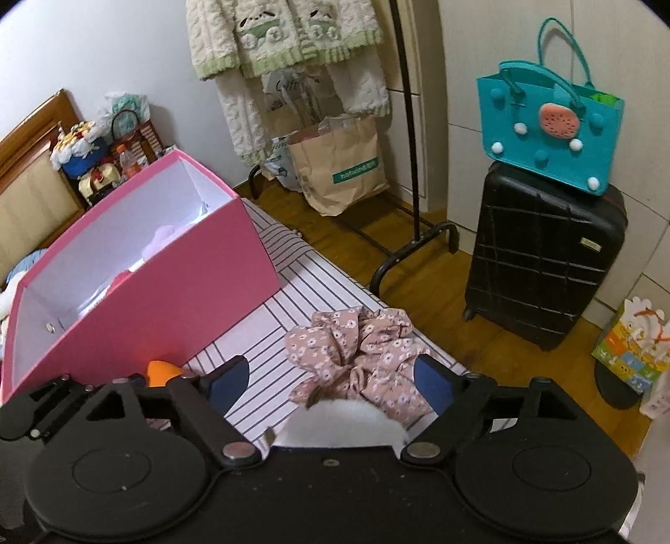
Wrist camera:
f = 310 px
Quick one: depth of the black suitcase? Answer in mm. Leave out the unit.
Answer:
586
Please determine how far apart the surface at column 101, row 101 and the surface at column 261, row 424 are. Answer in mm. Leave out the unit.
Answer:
1478
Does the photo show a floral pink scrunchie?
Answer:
Yes.
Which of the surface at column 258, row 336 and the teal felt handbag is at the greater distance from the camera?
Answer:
teal felt handbag
